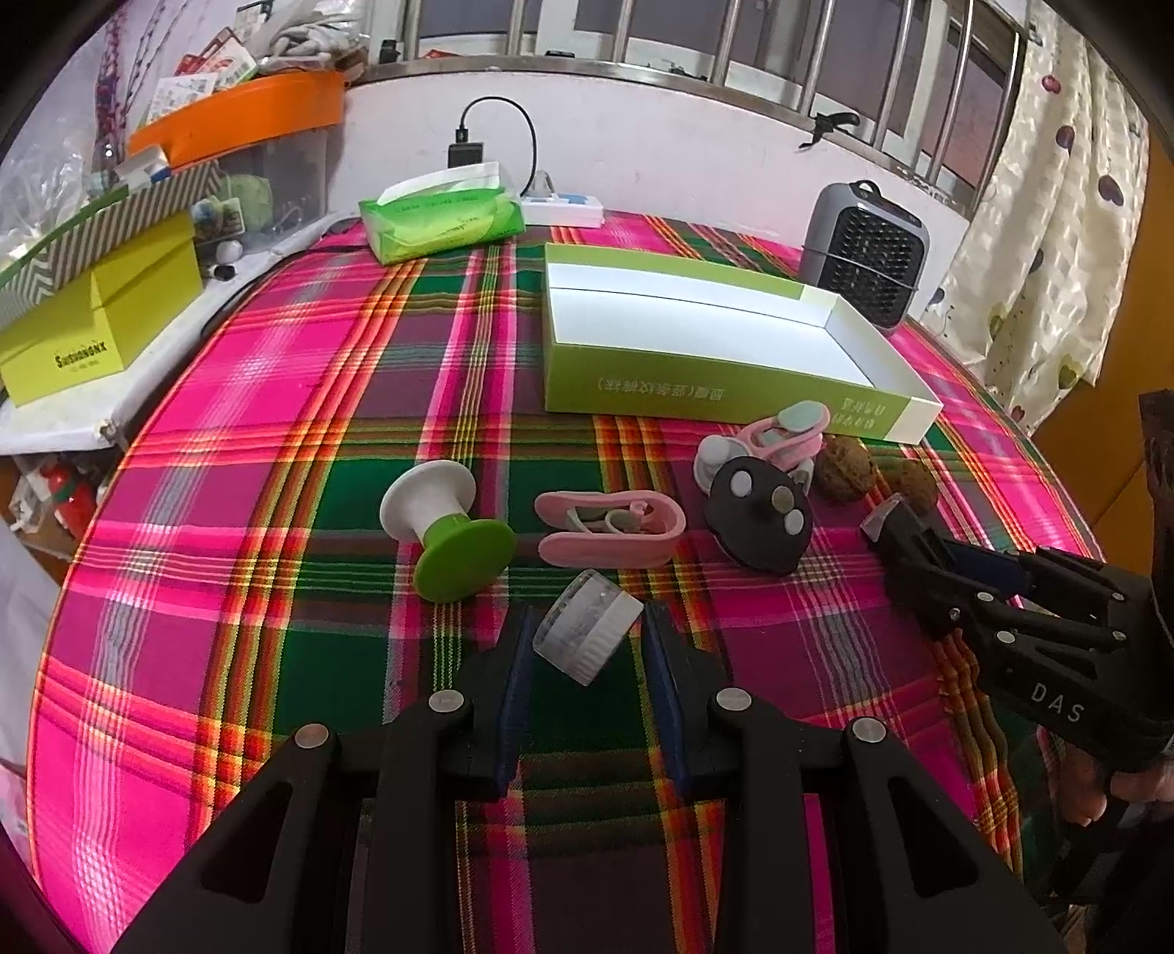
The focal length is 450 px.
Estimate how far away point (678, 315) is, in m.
0.289
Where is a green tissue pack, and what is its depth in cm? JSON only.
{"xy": [409, 227], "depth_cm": 30.0}
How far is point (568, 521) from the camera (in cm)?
15.2
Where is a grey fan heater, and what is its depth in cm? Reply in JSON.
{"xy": [866, 249], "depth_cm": 28.9}
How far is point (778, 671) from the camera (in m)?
0.133
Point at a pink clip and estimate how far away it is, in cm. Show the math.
Pixel: (654, 518)
Endpoints: (558, 529), (684, 529)
Size in pixels = 684 - 558 = 126 px
True size ≈ 4.3 cm
Distance from the camera = focal length × true size / size in pixels = 450 × 4.3 / 126 = 15.4 cm
